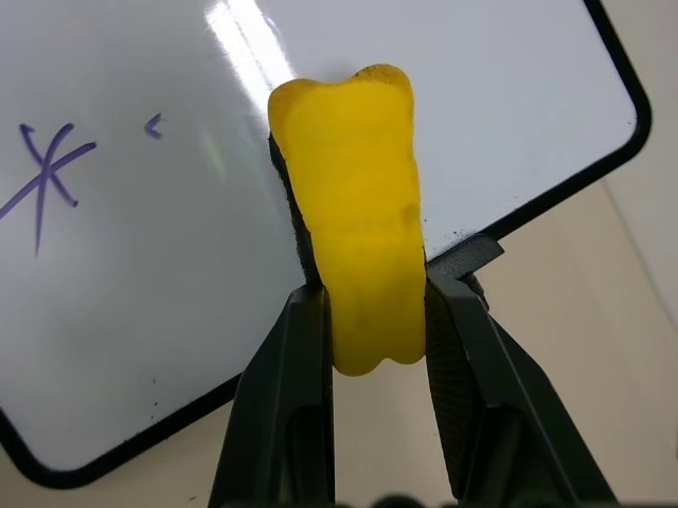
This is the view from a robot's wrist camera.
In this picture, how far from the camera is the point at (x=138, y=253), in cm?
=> 11.3 cm
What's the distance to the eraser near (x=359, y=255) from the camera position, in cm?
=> 8.9 cm
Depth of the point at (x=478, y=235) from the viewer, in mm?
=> 124 mm
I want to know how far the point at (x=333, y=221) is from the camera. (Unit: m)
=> 0.090 m
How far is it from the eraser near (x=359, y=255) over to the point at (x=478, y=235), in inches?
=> 2.0 in
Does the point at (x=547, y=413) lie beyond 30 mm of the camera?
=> yes
